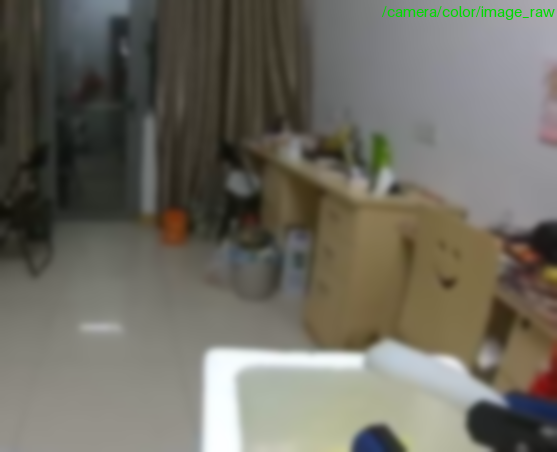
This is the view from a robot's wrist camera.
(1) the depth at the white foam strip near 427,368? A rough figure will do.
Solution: It's roughly 0.2 m from the lens.
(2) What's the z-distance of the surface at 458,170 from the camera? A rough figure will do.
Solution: It's roughly 2.0 m from the lens.
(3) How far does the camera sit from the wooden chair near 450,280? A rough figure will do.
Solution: Roughly 1.2 m.
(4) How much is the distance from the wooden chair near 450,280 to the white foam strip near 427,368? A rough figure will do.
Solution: Looks like 1.0 m.
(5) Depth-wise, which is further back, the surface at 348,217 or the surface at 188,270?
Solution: The surface at 188,270 is the farther one.
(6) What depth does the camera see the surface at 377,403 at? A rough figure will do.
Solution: 0.3 m, roughly.
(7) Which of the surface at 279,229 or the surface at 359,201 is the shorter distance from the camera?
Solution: Closer: the surface at 359,201
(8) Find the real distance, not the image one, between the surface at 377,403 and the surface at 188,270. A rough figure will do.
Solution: It's about 2.6 m.
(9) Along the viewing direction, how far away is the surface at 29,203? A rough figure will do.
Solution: Somewhere near 2.6 m.
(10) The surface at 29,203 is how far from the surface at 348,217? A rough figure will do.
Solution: Roughly 2.0 m in a straight line.
